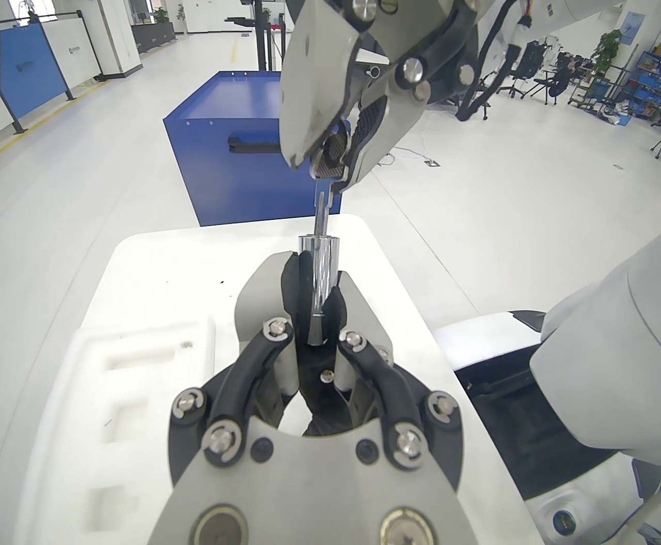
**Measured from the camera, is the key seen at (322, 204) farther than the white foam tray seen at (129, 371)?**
No

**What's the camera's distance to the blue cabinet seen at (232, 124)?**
Approx. 20.8 inches

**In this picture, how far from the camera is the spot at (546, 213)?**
Approx. 74.8 inches

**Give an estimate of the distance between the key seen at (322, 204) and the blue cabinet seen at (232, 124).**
Approx. 21.6 inches

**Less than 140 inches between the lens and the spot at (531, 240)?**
Yes

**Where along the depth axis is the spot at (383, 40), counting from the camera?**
Approx. 4.1 inches

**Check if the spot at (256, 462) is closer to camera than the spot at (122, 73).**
Yes

